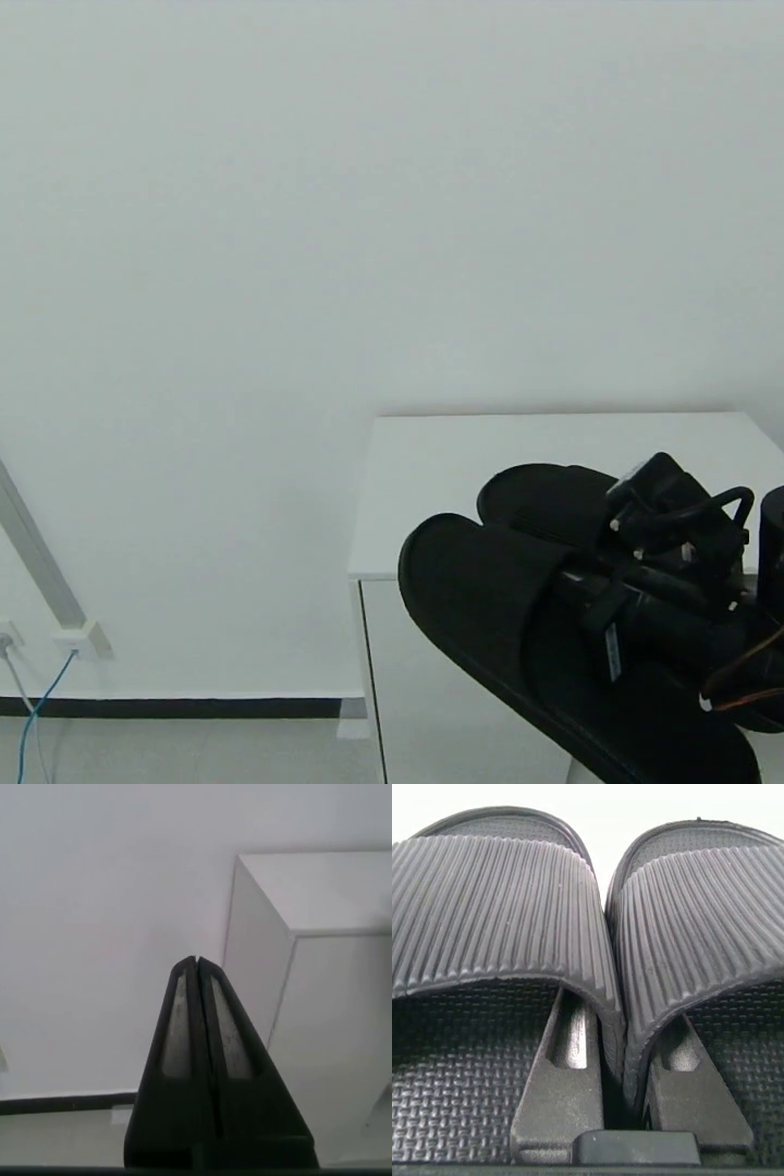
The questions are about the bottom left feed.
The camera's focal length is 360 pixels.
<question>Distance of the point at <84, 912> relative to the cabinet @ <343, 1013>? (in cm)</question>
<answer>The distance is about 46.1 centimetres.</answer>
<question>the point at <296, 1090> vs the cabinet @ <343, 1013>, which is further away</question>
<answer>My answer is the point at <296, 1090>.</answer>
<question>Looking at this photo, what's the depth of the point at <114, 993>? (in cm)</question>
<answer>Approximately 76.7 centimetres.</answer>
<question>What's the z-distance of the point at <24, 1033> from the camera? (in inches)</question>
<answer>About 31.6 inches.</answer>
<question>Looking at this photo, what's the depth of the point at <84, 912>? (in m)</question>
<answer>Close to 0.645 metres.</answer>
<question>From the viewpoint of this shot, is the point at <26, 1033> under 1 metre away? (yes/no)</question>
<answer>yes</answer>
